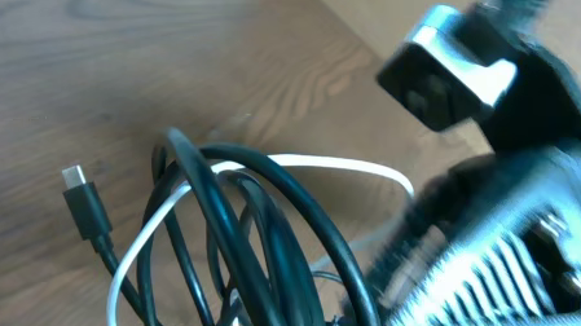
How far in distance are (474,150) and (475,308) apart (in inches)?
33.77

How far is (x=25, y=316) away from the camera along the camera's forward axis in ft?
0.984

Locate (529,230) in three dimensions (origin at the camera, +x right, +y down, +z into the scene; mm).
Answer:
(78, 22, 132)

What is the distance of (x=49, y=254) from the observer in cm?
33.4

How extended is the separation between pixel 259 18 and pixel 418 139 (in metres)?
0.368

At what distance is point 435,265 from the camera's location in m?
0.132

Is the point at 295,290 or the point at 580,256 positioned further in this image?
the point at 580,256

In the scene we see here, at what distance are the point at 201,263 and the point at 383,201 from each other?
316 mm

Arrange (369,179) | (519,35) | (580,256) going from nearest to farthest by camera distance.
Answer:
(580,256) → (519,35) → (369,179)

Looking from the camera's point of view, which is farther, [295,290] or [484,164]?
[484,164]

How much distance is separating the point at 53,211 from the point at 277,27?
52.8 cm

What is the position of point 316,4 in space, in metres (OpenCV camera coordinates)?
(0.057, -0.342, 0.924)

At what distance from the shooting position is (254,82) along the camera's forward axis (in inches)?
24.57

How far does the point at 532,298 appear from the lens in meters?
0.129

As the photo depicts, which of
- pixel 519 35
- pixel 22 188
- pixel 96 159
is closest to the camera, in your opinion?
pixel 519 35

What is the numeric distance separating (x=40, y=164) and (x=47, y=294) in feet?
0.395

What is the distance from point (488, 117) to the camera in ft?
0.568

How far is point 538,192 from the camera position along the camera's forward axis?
0.425ft

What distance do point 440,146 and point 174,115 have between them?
0.552 m

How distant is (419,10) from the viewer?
2.778ft

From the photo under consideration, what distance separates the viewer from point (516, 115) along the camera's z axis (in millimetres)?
166

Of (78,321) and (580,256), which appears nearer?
(580,256)

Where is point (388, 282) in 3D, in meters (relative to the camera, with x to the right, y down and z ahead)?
(0.039, 0.048, 0.163)
